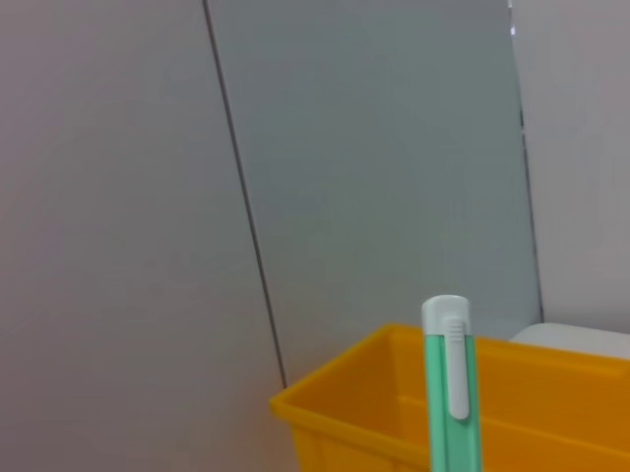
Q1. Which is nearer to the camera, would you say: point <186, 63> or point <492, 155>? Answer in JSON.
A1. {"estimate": "point <186, 63>"}

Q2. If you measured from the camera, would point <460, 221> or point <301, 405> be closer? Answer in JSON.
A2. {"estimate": "point <301, 405>"}

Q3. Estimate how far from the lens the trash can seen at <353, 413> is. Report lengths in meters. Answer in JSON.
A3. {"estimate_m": 0.458}

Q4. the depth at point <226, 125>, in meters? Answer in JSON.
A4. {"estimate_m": 0.431}

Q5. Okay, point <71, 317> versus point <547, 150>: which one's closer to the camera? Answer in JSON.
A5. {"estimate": "point <71, 317>"}

